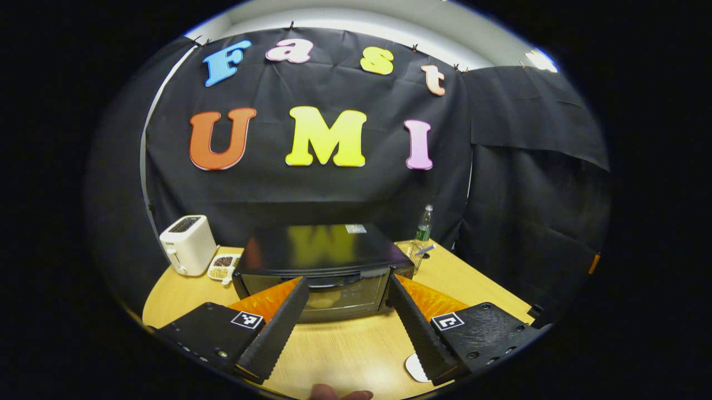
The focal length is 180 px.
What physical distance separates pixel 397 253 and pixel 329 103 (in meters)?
0.654

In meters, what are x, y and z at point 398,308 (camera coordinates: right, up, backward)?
(0.033, -0.090, -0.111)

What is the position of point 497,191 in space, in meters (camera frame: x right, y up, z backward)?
(0.749, 0.076, -0.711)

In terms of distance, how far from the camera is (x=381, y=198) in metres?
0.747

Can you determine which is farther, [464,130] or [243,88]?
[464,130]

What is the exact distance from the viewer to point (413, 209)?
31.89 inches

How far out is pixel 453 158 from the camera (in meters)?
0.828

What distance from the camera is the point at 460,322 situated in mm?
57

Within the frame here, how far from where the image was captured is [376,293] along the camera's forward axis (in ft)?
0.956

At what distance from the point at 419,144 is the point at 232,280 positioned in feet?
2.818

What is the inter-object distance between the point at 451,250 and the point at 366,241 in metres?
0.919

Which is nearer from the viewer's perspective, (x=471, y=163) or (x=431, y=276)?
(x=431, y=276)

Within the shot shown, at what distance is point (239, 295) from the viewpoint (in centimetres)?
22.0

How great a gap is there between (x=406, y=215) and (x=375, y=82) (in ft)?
2.388

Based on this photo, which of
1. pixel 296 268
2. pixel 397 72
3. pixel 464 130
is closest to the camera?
pixel 296 268

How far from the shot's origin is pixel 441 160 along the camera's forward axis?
2.652 ft

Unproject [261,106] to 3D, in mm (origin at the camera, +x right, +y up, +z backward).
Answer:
(-358, 429, -516)

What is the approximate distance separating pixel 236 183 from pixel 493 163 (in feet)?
3.944

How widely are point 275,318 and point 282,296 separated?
0.097ft

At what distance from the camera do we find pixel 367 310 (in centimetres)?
30.9

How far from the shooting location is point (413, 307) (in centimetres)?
8.9

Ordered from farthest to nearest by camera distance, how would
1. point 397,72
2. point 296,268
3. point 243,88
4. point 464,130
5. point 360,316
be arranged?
point 464,130, point 397,72, point 243,88, point 360,316, point 296,268

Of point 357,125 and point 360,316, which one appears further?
point 357,125
